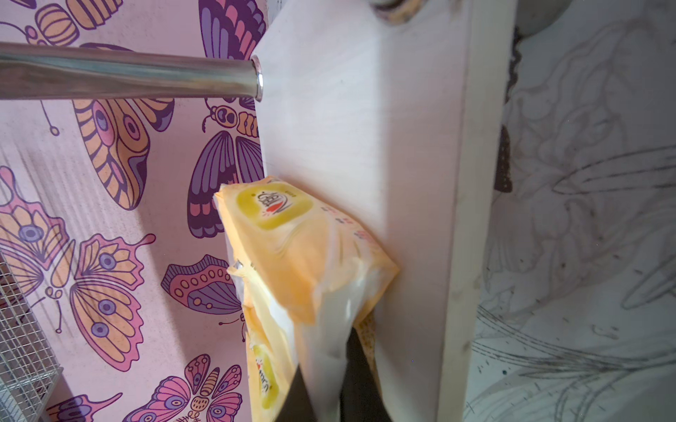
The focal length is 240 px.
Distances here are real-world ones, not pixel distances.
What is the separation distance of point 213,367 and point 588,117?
1.989 ft

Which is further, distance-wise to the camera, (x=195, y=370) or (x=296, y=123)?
(x=195, y=370)

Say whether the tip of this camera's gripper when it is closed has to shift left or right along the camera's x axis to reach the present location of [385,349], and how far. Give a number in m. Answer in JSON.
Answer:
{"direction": "right", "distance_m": 0.022}

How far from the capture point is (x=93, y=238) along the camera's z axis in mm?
335

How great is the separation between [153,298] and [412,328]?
0.456m

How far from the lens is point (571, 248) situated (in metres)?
0.090

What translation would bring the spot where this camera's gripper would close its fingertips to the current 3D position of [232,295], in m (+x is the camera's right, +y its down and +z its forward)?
(-0.190, 0.107, 0.358)

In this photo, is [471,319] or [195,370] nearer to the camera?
[471,319]

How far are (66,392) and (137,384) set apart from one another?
0.286 ft

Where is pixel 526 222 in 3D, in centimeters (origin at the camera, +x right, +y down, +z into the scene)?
(8.4, 0.6, 10.2)

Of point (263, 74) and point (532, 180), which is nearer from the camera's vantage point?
point (532, 180)

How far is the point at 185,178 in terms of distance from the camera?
36.7 centimetres

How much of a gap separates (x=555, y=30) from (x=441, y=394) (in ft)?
0.404

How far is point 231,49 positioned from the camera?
1.157 ft

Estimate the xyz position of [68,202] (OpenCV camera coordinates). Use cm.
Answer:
(-34.9, -0.5, 31.3)

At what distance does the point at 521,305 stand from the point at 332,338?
9.5 cm

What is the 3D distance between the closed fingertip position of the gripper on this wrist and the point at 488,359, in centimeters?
9.5

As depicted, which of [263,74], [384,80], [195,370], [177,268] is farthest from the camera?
[195,370]

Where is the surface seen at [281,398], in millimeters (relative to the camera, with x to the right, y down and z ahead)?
(-27, 96, 127)

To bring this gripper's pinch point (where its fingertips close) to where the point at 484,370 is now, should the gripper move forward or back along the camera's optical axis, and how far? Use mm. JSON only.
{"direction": "forward", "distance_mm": 37}

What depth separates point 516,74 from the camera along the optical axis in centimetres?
9.6

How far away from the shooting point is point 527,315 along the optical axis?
108 millimetres

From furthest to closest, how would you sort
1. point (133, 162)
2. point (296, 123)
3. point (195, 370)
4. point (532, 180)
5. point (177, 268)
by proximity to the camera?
point (195, 370) → point (177, 268) → point (133, 162) → point (296, 123) → point (532, 180)

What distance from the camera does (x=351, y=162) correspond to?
96mm

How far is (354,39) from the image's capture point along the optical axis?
80 millimetres

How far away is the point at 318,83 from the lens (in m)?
0.107
